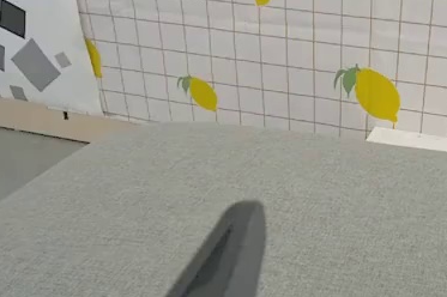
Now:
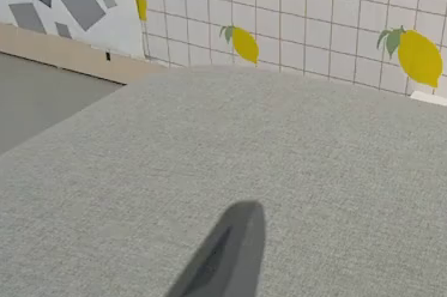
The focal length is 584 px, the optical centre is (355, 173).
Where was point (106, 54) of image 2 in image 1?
[63, 113]
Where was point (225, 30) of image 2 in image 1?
[182, 81]
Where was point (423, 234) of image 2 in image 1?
[377, 282]
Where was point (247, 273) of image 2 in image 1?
on the gripper
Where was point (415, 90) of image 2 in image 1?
[375, 126]
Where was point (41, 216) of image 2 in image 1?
out of view
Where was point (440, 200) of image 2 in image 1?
[393, 245]
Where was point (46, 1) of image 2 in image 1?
out of view
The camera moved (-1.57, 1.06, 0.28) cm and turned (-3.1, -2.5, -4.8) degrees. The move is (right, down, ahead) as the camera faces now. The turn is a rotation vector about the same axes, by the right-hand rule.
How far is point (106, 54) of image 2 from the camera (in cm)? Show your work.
In image 1: (63, 113)
Lens distortion: small
With the camera's turn undone = (63, 113) rotated by (3.1, 2.5, 4.8) degrees = (99, 59)
Disparity in x = 99 - 106 = -7 px, too small to triangulate
Estimated depth ≈ 122.6 cm
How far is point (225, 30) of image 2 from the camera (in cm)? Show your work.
In image 1: (182, 81)
Lens distortion: small
With the camera's turn undone = (182, 81) rotated by (3.1, 2.5, 4.8) degrees = (217, 36)
Disparity in x = 217 - 225 = -8 px, too small to triangulate
Estimated depth ≈ 109.8 cm
